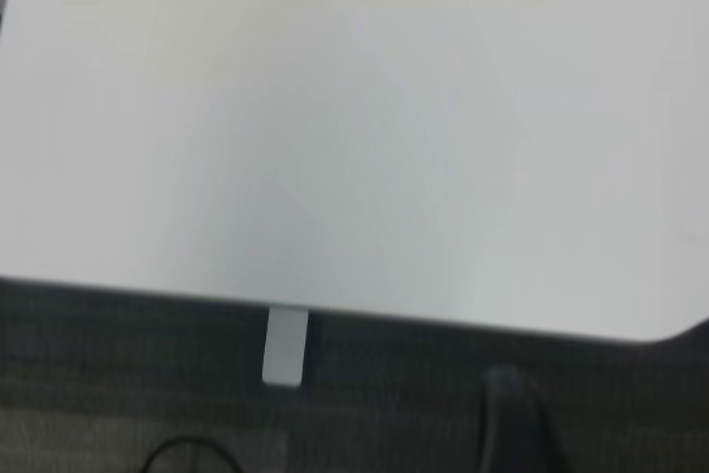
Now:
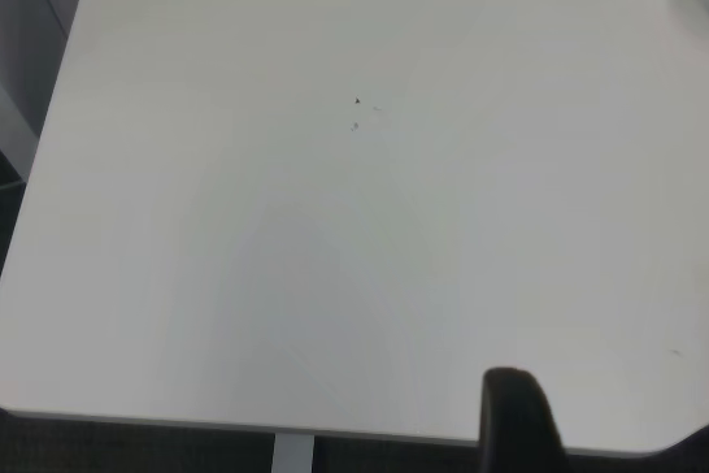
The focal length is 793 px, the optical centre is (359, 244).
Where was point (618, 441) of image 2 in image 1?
[622, 327]
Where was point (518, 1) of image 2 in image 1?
out of view
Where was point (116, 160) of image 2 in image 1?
[97, 4]
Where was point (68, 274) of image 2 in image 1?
[50, 133]
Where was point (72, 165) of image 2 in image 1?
[49, 9]
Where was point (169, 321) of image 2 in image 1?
[159, 188]
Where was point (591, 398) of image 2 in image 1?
[598, 282]
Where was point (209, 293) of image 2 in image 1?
[202, 159]
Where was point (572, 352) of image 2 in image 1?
[582, 235]
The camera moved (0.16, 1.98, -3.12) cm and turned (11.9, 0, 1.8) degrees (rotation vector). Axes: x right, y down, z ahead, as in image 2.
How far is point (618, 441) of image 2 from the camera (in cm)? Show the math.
Same point in image 1: (622, 327)
Lens distortion: small
Without the rotation = (622, 327) rotated by (-11.9, 0, -1.8) degrees = (639, 491)
Shift in y = 491 - 441 = 50 px
Pixels from centre = 491 - 244 = 247 px
Depth = (focal length * move down - pixels from centre * move ahead) / shift = (793 * 1.98 - 247 * (-3.12)) / 50 = (1570.14 - (-770.64)) / 50 = 2340.78 / 50 = 46.8 cm
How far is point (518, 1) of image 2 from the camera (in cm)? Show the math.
Same point in image 1: out of view, so can't triangulate
Depth: about 61.1 cm
